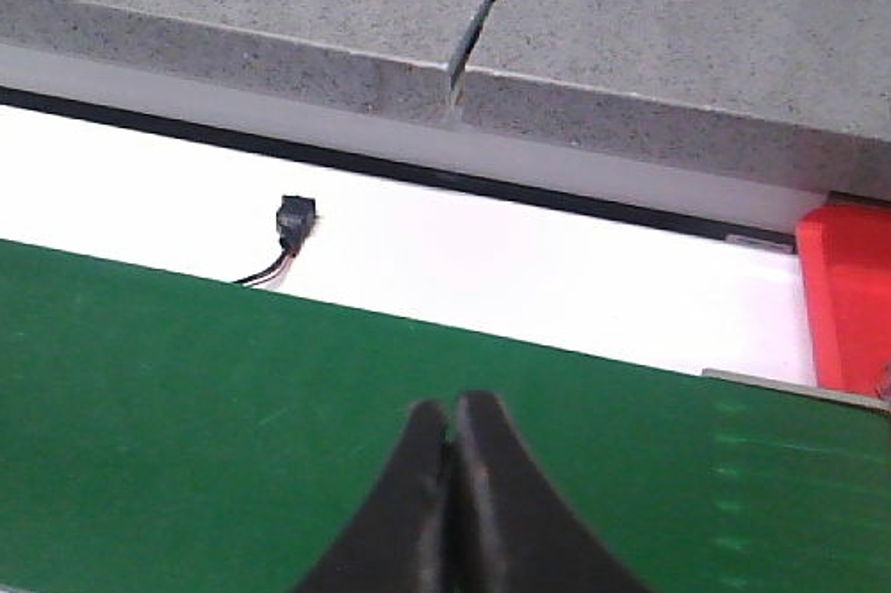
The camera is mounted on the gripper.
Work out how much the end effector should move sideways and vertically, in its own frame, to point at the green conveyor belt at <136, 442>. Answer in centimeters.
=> Left 12.0 cm, then down 12.0 cm
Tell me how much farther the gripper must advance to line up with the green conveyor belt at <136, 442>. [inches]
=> 7.1 in
